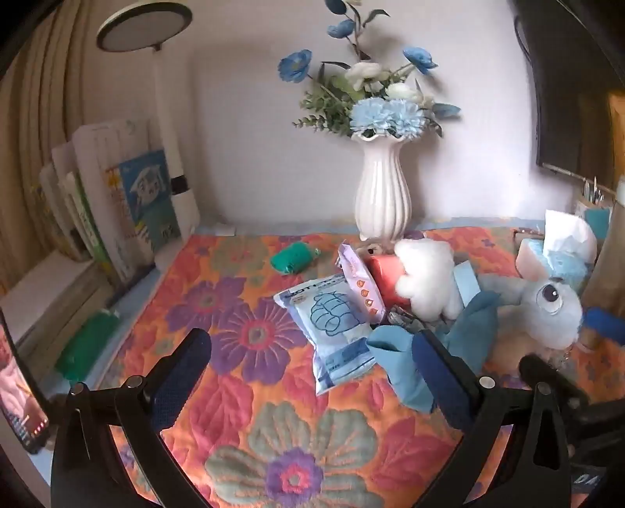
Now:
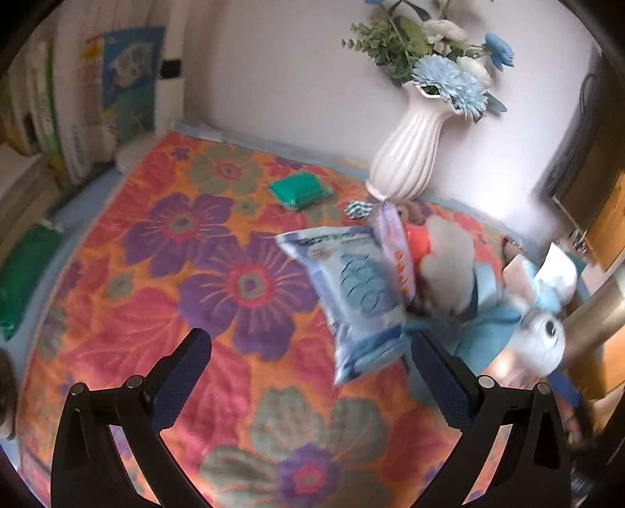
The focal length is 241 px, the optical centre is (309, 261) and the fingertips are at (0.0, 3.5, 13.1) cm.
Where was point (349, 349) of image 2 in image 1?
[320, 365]
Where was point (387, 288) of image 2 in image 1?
[350, 312]
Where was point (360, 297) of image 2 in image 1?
[325, 323]
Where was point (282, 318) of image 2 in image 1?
[280, 354]
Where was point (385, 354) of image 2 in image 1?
[361, 367]
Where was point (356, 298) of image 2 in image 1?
[321, 324]
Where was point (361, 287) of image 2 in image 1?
[326, 314]
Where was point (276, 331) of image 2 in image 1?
[275, 363]
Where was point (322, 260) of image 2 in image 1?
[298, 303]
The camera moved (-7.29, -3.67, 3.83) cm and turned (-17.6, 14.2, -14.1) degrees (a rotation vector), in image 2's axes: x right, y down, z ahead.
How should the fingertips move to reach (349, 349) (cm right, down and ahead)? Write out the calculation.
In image 1: (320, 365)
Lens distortion: small
With the camera's turn undone = (320, 365) rotated by (17.6, -14.2, 14.1) degrees = (245, 280)
Parallax in x = 245 - 349 = -104 px
Pixels from centre = 245 - 309 = -64 px
Depth = (focal length × move right - pixels from centre × move ahead) / parallax = (241 × (-7.29) - (-64) × 3.83) / (-104) = (-1756.89 - (-245.12)) / (-104) = -1511.77 / (-104) = 14.5 cm
Right of the camera ≈ 2.5 cm
Down from the camera ≈ 5.7 cm
Offset = (right, down, depth) - fingertips = (2.5, 5.7, 14.5) - (0.0, 3.5, 13.1) = (2.5, 2.2, 1.4) cm
Would closing now pinch that exact spot? no
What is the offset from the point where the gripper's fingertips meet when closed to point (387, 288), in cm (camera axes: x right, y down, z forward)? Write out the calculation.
In image 1: (350, 312)
Lens distortion: small
With the camera's turn undone = (350, 312) rotated by (17.6, -14.2, 14.1) degrees = (286, 238)
Parallax in x = 286 - 387 = -101 px
Pixels from centre = 286 - 309 = -23 px
Depth = (focal length × move right - pixels from centre × move ahead) / parallax = (241 × (-7.29) - (-23) × 3.83) / (-101) = (-1756.89 - (-88.09)) / (-101) = -1668.8 / (-101) = 16.5 cm
Right of the camera ≈ 5.5 cm
Down from the camera ≈ 2.0 cm
Offset = (right, down, depth) - fingertips = (5.5, 2.0, 16.5) - (0.0, 3.5, 13.1) = (5.5, -1.5, 3.4) cm
Would closing now pinch that exact spot? no
